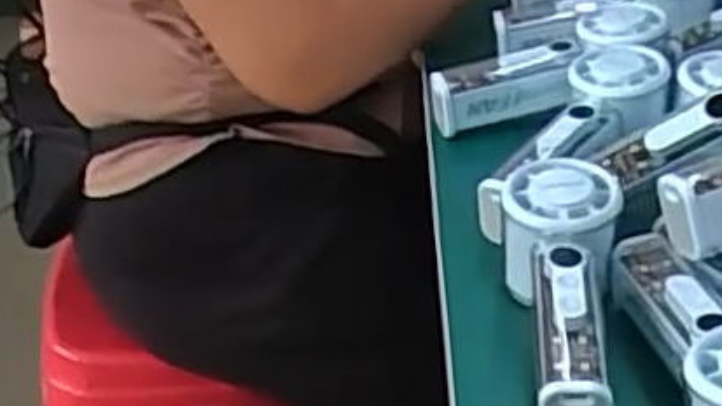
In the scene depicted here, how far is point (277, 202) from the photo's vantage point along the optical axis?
0.894 metres

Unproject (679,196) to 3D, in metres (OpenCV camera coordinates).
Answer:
(0.143, -0.003, 0.502)

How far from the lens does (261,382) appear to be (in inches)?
36.60

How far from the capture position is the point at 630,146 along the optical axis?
1.940ft

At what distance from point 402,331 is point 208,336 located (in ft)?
0.547

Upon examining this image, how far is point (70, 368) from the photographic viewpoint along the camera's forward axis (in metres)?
0.993

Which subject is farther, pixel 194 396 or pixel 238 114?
pixel 194 396

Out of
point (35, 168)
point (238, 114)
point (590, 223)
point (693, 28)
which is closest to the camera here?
point (590, 223)

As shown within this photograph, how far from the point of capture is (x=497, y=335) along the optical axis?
571 mm

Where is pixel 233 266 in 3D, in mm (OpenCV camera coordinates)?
(-103, 52, 894)

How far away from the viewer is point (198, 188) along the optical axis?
0.911m

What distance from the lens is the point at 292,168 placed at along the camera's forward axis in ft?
2.951

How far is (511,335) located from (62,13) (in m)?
0.490

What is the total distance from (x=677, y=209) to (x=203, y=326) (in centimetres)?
49.2

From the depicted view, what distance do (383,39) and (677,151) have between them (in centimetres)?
27.9

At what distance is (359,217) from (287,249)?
0.209 feet

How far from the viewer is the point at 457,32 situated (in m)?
0.845

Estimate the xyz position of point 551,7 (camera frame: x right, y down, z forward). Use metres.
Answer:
(0.137, -0.140, 0.811)

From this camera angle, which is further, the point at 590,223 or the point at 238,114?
the point at 238,114

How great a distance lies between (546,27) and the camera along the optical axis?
0.754 meters

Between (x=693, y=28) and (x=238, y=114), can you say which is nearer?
(x=693, y=28)

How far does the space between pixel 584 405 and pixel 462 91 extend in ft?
0.954

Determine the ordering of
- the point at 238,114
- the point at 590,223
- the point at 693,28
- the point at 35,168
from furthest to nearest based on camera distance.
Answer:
the point at 35,168
the point at 238,114
the point at 693,28
the point at 590,223
